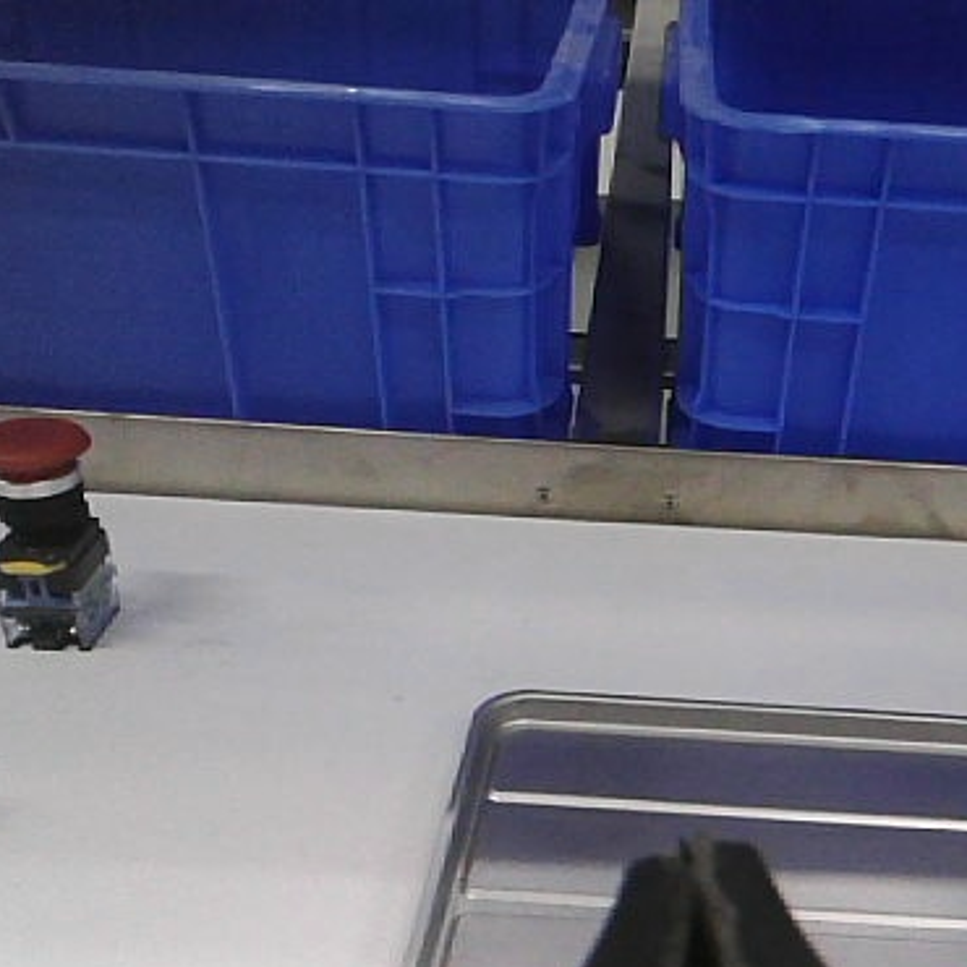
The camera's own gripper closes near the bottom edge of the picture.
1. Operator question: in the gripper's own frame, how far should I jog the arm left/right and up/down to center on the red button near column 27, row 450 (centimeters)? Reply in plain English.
To center the red button near column 27, row 450 on the tool axis, the gripper moves 22.1 centimeters left and 3.5 centimeters down.
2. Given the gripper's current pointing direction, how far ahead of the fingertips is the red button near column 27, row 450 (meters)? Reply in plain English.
The forward distance from the fingertips along the gripper's pointing direction to the red button near column 27, row 450 is 0.324 meters.
